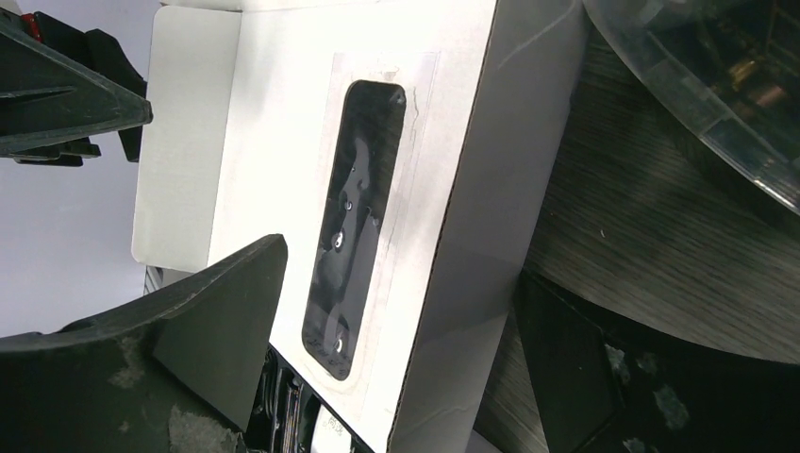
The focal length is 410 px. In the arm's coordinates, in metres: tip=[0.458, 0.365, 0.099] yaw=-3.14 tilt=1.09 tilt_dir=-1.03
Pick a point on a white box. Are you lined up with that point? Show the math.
White box: at (257, 68)
Spot straight below the gripper: (412, 271)
Gap right in the image ≈ -0.156 m
Gap up in the image ≈ 0.121 m
Image right, in the arm's axes = (cos(yaw), sin(yaw)) = (cos(-3.14), sin(-3.14)) = (-1.000, -0.002)
Image up, in the arm's axes = (-sin(yaw), cos(yaw)) = (0.002, -1.000)
Move = gap right · image right + gap up · image up = -0.156 · (-1.000, -0.002) + 0.121 · (0.002, -1.000) = (0.156, -0.121) m
Goal = tip + move = (0.458, 0.365) + (0.156, -0.121) = (0.614, 0.244) m
Distance to move = √(0.156² + (-0.121)²) = 0.197 m
Lined up (within 0.02 m)? 0.197 ≥ 0.02, so no
